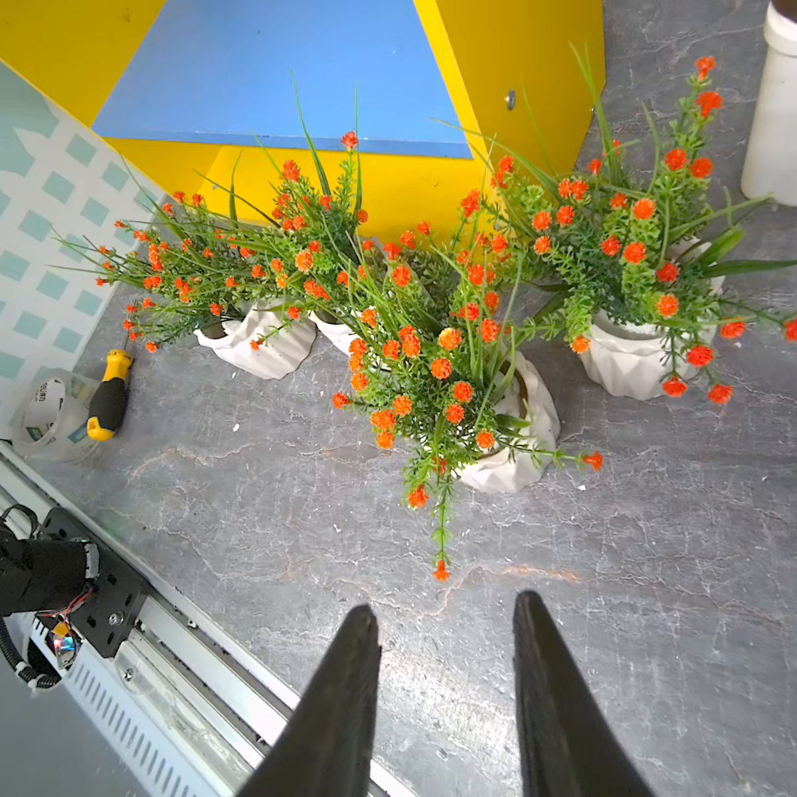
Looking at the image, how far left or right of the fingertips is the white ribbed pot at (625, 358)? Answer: Probably 11.3 centimeters to the right.
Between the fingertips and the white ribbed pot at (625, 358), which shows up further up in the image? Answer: The white ribbed pot at (625, 358) is further up in the image.
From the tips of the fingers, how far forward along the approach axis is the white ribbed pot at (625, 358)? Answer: 18.6 centimeters.
